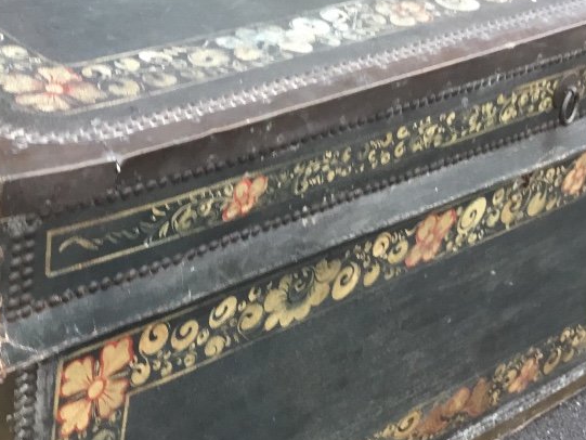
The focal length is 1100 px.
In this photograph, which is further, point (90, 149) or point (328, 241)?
point (328, 241)

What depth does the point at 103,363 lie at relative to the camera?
1.07 metres

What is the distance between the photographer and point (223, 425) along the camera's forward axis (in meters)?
1.27

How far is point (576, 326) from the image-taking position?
1.84m

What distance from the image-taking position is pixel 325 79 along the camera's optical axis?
1126mm

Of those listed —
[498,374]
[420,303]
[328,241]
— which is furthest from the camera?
[498,374]

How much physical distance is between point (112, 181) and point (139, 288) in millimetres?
137

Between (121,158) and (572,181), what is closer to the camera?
(121,158)

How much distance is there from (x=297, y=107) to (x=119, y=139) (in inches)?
7.5

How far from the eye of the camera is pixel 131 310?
1037 mm

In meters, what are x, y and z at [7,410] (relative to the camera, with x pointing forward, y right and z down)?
(1.00, -0.26, 0.18)

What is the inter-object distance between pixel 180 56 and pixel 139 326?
277mm

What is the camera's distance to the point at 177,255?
1.05 meters

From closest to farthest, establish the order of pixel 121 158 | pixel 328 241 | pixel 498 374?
pixel 121 158 → pixel 328 241 → pixel 498 374

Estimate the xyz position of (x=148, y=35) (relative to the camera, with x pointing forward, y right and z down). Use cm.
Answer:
(116, -15, -19)

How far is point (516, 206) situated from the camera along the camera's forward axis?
4.89 feet

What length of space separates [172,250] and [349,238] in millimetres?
257

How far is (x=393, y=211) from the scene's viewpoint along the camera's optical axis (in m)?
1.27

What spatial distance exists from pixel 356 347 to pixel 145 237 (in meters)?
0.46

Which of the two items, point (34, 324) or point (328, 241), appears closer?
point (34, 324)

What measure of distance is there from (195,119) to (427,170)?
365mm

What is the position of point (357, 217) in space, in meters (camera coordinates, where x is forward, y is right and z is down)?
(1.23, 0.07, 0.00)

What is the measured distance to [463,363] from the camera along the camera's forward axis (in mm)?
1623
